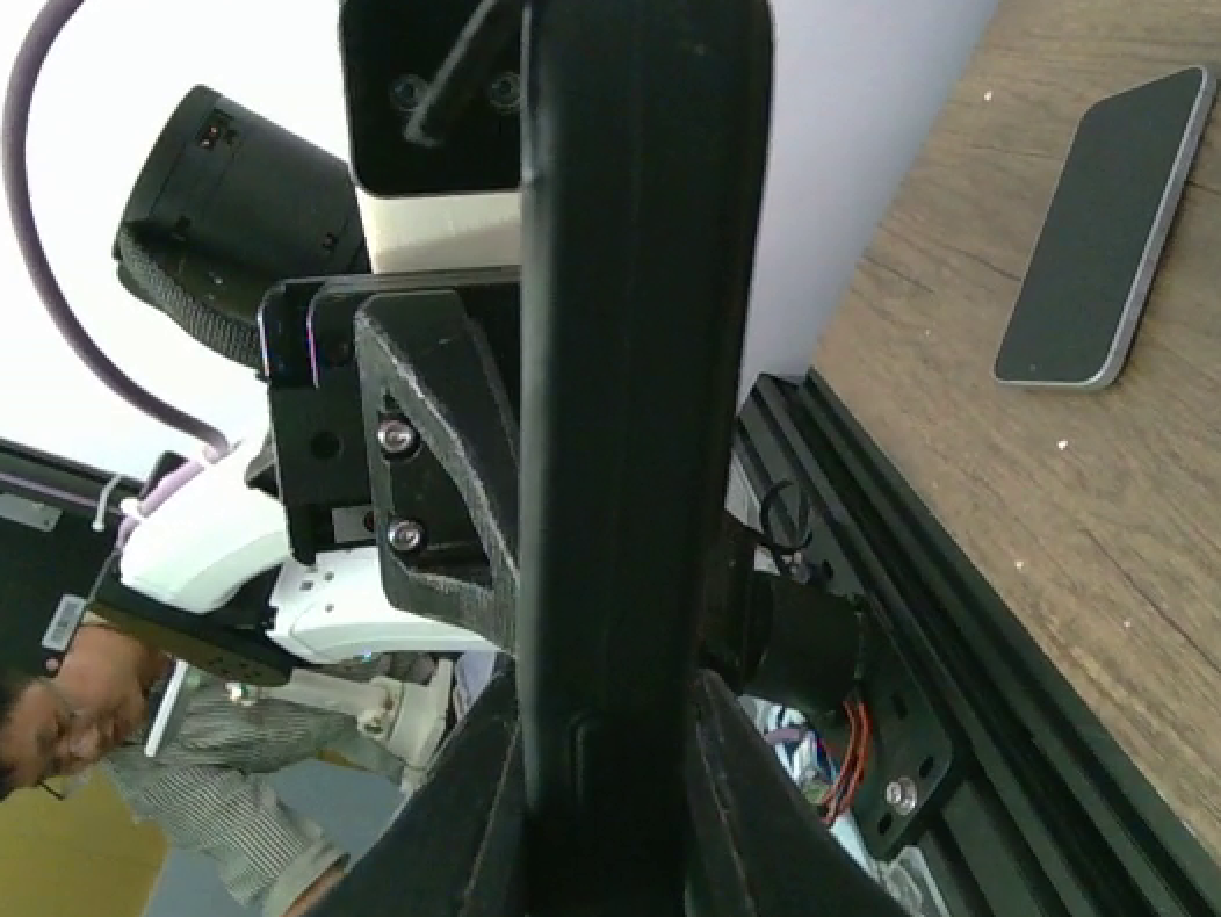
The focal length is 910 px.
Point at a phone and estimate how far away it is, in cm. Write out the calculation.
Position in the image: (1092, 268)
Edge pixels: (1051, 387), (1154, 81)
Apparent span = √((1154 − 1051)² + (387 − 81)²) = 323 px
Real span ≈ 14.7 cm
Distance from the camera = focal length × real span / apparent span = 910 × 14.7 / 323 = 41.4 cm
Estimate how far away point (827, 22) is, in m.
0.638
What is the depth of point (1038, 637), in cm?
36.5
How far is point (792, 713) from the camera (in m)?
0.506
